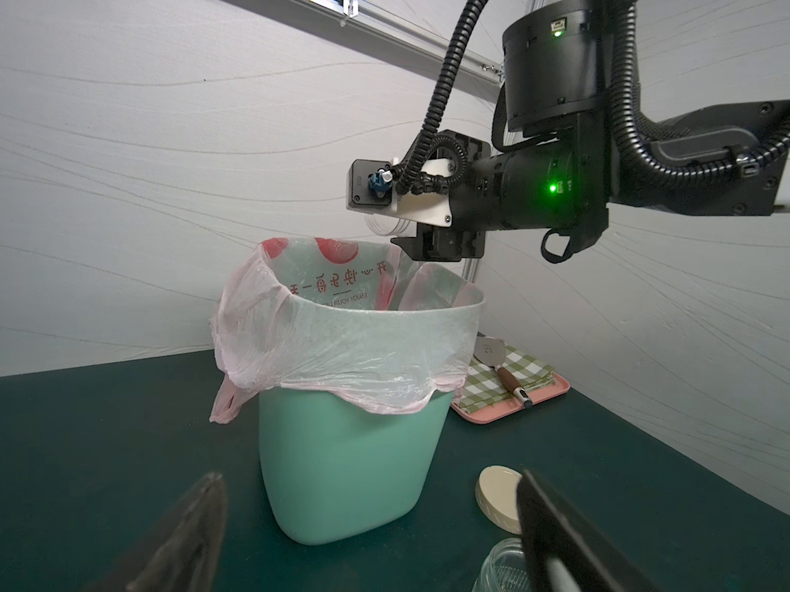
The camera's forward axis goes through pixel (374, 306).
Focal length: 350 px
Prompt: From the spot where the gripper fingertips meet, where is the beige lid? I want three numbers in inches, along the camera axes x right, y down, z forward.
Response: (6.6, 6.7, 14.1)

